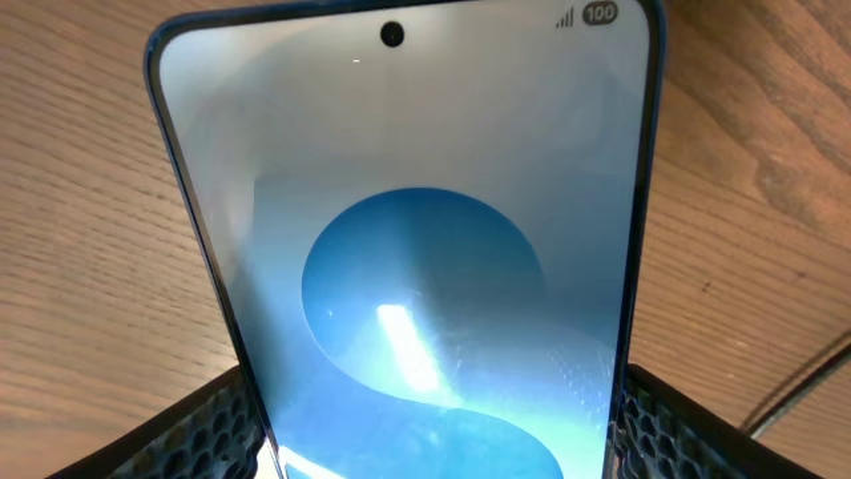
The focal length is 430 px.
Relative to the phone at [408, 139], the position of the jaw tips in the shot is lower.
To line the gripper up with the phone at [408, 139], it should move 0cm left and 6cm up.
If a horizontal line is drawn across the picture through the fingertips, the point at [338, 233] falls above it.
